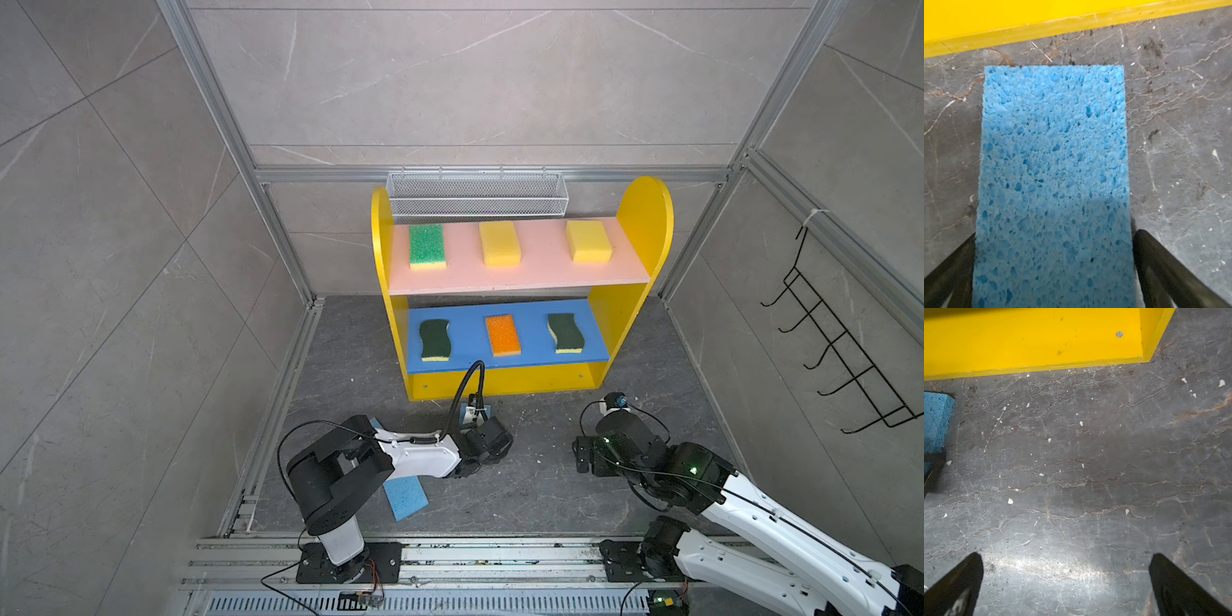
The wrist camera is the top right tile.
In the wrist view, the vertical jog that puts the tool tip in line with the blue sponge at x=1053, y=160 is 0.044 meters up.
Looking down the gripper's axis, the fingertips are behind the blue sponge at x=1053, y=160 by 0.012 meters.
